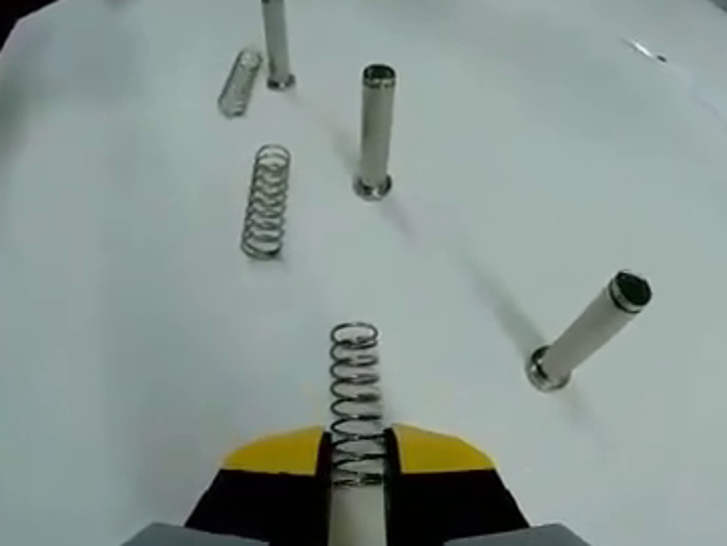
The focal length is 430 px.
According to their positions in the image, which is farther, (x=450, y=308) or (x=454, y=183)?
(x=454, y=183)

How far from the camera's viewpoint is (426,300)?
15.4 centimetres

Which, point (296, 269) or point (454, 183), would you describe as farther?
point (454, 183)

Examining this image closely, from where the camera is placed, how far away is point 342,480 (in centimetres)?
11.8

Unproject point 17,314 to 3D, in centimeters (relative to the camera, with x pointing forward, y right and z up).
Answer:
(14.1, -15.1, -2.1)

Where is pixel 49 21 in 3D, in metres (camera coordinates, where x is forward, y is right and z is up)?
(0.331, -0.368, 0.291)

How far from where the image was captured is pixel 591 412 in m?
0.130

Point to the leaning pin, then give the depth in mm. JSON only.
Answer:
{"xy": [587, 332], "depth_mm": 108}

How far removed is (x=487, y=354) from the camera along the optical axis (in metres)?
0.143

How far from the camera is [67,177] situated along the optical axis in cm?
18.5

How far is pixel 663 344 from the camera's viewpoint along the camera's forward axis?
0.143 meters

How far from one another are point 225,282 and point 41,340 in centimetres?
8.5

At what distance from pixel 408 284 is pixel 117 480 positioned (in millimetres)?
126

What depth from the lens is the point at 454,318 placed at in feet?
0.493

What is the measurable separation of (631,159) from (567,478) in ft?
0.589

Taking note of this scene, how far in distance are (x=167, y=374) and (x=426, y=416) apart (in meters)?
0.088

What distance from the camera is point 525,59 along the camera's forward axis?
257 millimetres

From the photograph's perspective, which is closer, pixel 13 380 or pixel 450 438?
pixel 450 438
